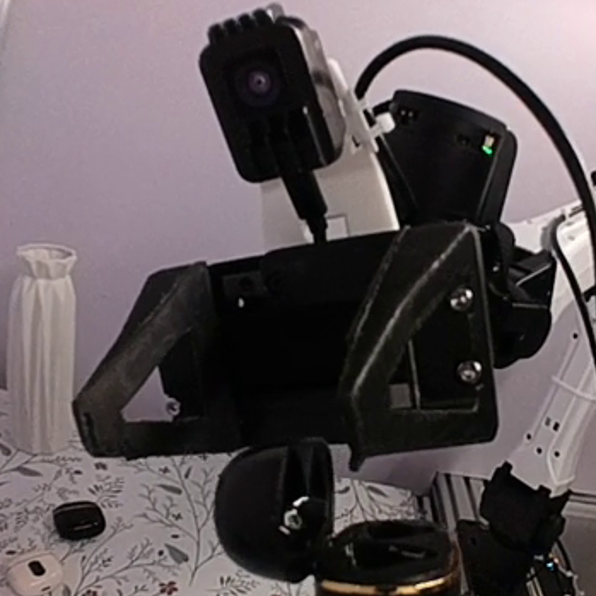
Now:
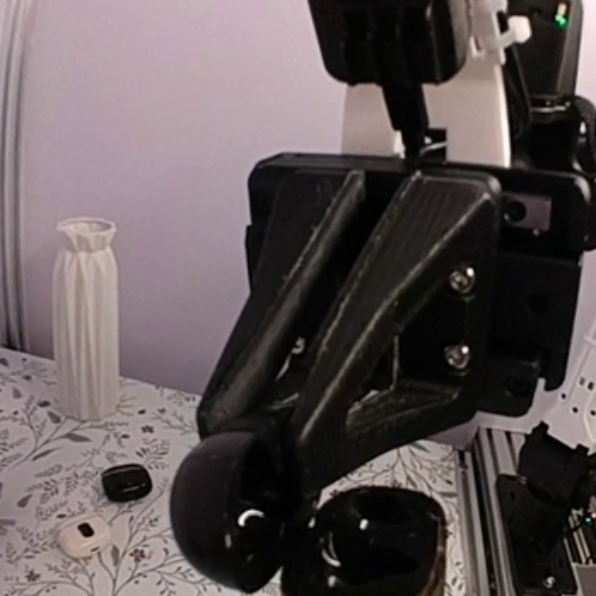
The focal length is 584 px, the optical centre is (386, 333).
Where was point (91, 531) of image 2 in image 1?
[42, 570]
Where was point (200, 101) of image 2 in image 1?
[168, 131]
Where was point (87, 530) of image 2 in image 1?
[38, 568]
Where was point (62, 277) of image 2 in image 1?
[19, 303]
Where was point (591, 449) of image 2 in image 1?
[554, 492]
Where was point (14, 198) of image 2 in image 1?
out of view
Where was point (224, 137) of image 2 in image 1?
[190, 169]
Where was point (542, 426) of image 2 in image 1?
[505, 466]
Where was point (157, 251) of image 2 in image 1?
[116, 283]
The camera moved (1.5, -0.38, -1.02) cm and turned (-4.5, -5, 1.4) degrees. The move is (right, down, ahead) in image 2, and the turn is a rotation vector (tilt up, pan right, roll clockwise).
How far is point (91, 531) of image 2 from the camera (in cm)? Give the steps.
Same point in image 1: (42, 570)
Lens distortion: too large to triangulate
Depth by eye: about 48.4 cm
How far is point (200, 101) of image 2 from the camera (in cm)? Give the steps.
Same point in image 1: (168, 131)
Lens distortion: too large to triangulate
Depth by eye: about 66.4 cm
